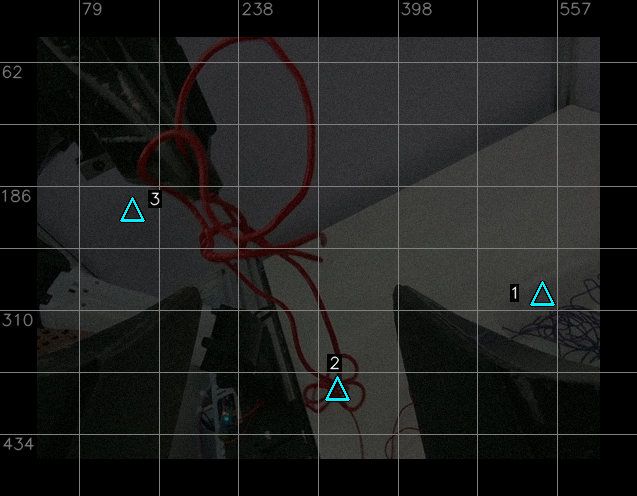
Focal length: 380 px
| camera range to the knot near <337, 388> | 51.8 cm |
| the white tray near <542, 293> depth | 45.6 cm |
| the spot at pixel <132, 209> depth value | 68.3 cm |
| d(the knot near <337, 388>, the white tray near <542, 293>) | 28.1 cm |
